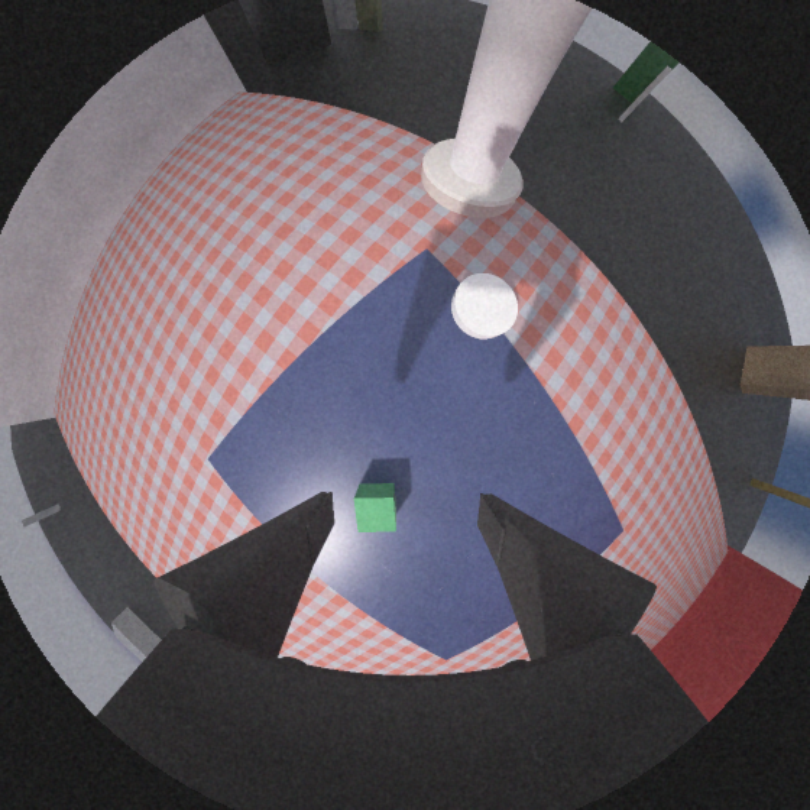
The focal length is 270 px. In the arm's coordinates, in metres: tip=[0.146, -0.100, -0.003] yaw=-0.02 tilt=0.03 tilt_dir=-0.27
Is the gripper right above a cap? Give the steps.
Cap: pixel (483, 305)
Going straight down, the gripper lands at: (404, 461)
Offset right in the image ≈ 0.056 m
Offset up in the image ≈ 0.116 m
Image right, in the arm's axes = (cos(yaw), sin(yaw)) = (cos(-0.02), sin(-0.02)) = (1.000, -0.020)
Image up, in the arm's axes = (-sin(yaw), cos(yaw)) = (0.020, 1.000)
Move = offset right × image right + offset up × image up = 0.056 × (1.000, -0.020) + 0.116 × (0.020, 1.000) = (0.058, 0.115) m
New position = tip + move = (0.146, -0.100) + (0.058, 0.115) = (0.204, 0.015) m
Distance to move = √(0.058² + 0.115²) = 0.129 m
Lined up (within 0.02 m)? 0.129 ≥ 0.02, so no
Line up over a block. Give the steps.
Block: pixel (375, 508)
Going straight down, the gripper lands at: (404, 461)
Offset right in the image ≈ -0.020 m
Offset up in the image ≈ -0.026 m
Image right, in the arm's axes = (cos(yaw), sin(yaw)) = (cos(-0.02), sin(-0.02)) = (1.000, -0.020)
Image up, in the arm's axes = (-sin(yaw), cos(yaw)) = (0.020, 1.000)
Move = offset right × image right + offset up × image up = -0.020 × (1.000, -0.020) + (-0.026) × (0.020, 1.000) = (-0.021, -0.026) m
New position = tip + move = (0.146, -0.100) + (-0.021, -0.026) = (0.125, -0.126) m
Distance to move = √((-0.021)² + (-0.026)²) = 0.033 m
Lined up before the move (within 0.02 m)? 0.033 ≥ 0.02, so no
